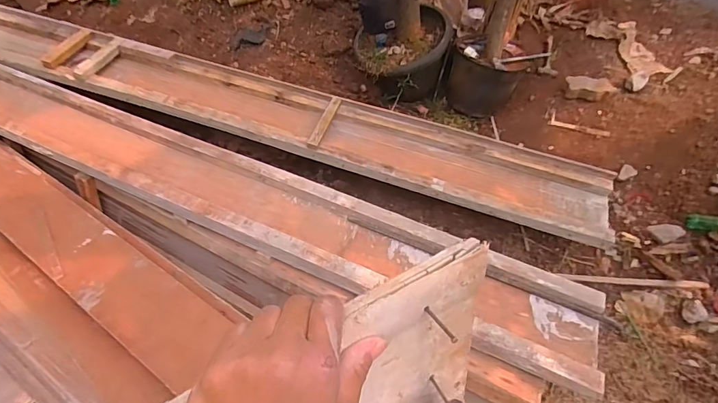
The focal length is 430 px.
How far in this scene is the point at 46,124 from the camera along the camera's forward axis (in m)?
1.50

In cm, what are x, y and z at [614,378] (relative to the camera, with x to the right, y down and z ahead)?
(84.3, 59.2, 151.7)

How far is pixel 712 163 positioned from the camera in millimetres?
2042

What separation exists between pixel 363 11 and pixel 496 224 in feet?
3.68

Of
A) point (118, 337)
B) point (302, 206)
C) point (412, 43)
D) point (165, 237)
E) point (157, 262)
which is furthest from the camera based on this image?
point (412, 43)

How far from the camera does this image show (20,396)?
49.54 inches

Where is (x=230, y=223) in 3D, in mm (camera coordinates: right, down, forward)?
(-396, 67, 1275)

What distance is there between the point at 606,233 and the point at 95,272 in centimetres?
162.3

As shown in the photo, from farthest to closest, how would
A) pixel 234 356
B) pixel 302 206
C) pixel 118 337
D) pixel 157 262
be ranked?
pixel 302 206, pixel 157 262, pixel 118 337, pixel 234 356

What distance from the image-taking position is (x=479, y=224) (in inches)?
74.15

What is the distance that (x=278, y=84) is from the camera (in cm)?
188.3

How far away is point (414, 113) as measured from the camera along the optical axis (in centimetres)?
240.8

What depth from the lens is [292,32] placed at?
8.083 feet

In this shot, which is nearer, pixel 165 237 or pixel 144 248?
pixel 144 248

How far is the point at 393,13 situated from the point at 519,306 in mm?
1384

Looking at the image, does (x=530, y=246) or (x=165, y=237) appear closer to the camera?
(x=165, y=237)

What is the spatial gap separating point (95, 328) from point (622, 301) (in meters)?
1.77

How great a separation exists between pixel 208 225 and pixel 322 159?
22.52 inches

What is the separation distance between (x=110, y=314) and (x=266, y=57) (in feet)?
5.84

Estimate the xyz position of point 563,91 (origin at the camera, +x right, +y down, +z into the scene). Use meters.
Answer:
(1.040, -0.568, 2.320)

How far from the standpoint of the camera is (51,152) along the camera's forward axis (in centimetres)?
144.1

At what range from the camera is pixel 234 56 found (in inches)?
94.67

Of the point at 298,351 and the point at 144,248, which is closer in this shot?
the point at 298,351
